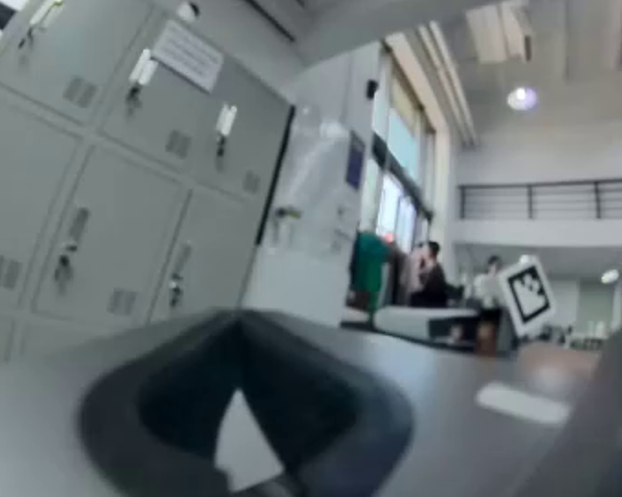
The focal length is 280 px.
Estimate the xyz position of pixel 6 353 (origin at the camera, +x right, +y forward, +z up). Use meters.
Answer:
(-0.631, 0.388, -0.291)

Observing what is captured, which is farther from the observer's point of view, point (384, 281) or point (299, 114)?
point (384, 281)

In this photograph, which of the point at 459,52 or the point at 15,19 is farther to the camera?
the point at 459,52

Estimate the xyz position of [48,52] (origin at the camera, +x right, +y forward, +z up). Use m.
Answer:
(-0.566, 0.325, 0.413)

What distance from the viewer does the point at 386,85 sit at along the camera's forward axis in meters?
3.472

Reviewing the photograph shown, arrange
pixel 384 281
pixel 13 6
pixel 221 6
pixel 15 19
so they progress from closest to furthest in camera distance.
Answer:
pixel 15 19 → pixel 13 6 → pixel 221 6 → pixel 384 281

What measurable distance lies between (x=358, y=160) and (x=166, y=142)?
205.1cm

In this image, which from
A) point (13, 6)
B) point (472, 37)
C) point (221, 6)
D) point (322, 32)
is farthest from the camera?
point (472, 37)

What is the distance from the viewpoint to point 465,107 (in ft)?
16.807

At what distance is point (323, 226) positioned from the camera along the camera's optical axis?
4.231 feet

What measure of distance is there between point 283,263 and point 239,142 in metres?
0.409

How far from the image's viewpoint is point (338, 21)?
4.462ft

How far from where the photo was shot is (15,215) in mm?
367

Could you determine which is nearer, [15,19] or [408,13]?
[15,19]

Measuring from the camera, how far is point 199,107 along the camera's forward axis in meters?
0.674

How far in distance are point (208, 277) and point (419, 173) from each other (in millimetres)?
5221

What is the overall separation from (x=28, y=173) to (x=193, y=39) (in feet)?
1.981

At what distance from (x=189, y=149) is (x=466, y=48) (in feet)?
17.585

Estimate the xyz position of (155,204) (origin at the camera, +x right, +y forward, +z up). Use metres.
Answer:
(-0.394, 0.626, 0.100)

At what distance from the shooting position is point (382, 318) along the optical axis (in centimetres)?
28.6

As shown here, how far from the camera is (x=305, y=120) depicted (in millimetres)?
1095

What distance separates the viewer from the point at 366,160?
2537 mm

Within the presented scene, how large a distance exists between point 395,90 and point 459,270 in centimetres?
428.3
